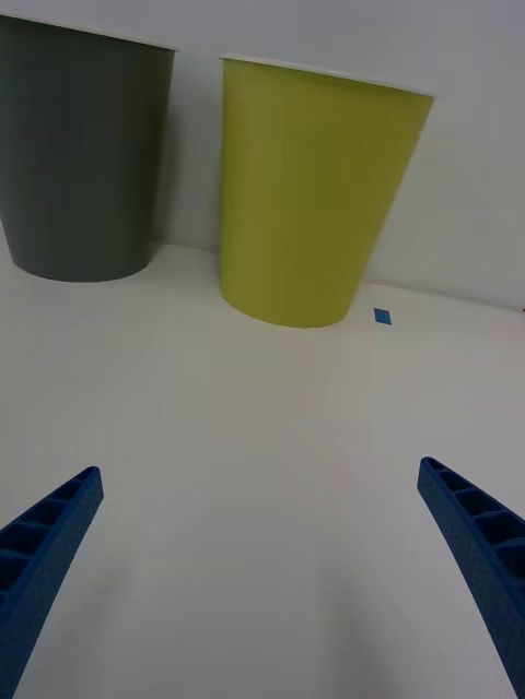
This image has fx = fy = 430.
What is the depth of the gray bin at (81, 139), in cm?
39.7
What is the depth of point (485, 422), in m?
0.371
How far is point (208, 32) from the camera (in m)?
0.470
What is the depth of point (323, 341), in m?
0.446
